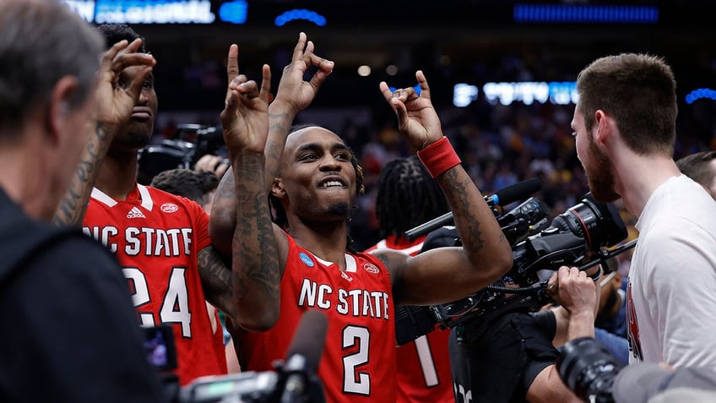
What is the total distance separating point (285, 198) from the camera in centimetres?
324

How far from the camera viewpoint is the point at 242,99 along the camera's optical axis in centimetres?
256

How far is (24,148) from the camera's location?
121 centimetres

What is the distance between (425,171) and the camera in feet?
14.4

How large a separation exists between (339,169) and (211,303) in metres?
0.74

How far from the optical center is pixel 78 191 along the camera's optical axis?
7.45ft

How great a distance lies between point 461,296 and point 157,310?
45.6 inches

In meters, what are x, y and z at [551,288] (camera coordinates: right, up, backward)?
(0.74, -0.33, -3.04)

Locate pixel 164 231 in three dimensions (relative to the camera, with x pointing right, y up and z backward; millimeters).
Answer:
(-669, -102, -2748)

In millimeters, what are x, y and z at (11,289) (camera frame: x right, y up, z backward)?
(-486, -123, -1116)

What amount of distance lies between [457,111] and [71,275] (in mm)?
15484

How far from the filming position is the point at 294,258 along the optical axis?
9.44 feet

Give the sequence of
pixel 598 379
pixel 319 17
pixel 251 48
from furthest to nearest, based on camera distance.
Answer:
pixel 251 48 > pixel 319 17 > pixel 598 379

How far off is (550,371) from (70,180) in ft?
7.14

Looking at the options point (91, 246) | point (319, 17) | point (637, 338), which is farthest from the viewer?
point (319, 17)

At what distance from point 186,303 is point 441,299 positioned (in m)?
1.00

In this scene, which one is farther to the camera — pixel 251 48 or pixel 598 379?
pixel 251 48

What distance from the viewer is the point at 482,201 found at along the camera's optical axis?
303 centimetres

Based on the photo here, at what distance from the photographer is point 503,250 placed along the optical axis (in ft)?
9.95

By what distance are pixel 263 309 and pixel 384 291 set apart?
26.2 inches

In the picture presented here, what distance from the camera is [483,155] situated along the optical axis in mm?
15211

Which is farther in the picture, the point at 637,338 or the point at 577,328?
the point at 577,328

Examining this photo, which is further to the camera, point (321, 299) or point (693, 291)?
point (321, 299)
